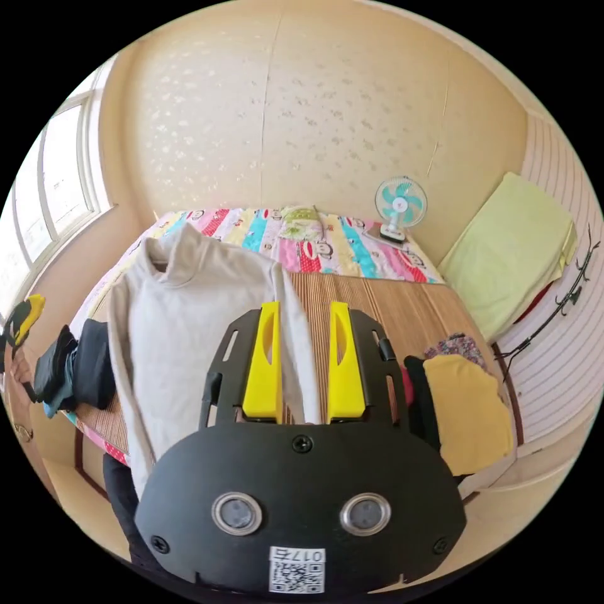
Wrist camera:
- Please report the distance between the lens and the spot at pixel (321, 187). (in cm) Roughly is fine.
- 124 centimetres.
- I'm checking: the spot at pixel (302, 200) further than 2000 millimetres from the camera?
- No.
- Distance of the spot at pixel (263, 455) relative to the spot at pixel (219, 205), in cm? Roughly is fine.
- 178 centimetres.
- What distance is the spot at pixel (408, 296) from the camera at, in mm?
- 820 millimetres.
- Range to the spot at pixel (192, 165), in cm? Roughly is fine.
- 103 centimetres.
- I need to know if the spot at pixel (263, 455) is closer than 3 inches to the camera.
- Yes.
